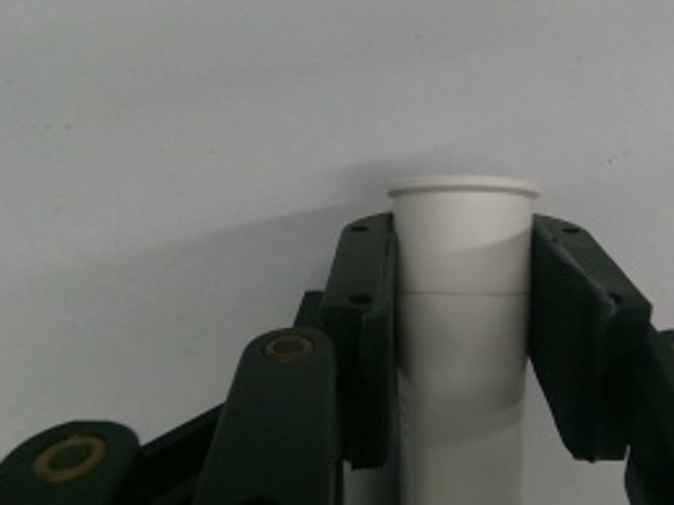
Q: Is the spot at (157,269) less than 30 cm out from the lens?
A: Yep.
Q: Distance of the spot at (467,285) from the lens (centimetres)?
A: Approx. 8.6 cm.
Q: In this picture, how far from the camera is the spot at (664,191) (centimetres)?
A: Approx. 11.2 cm.
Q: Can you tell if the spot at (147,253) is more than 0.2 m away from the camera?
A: Nope.
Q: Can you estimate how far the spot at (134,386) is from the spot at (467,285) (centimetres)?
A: Approx. 6.6 cm.
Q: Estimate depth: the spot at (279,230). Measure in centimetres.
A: Approx. 11.2 cm.
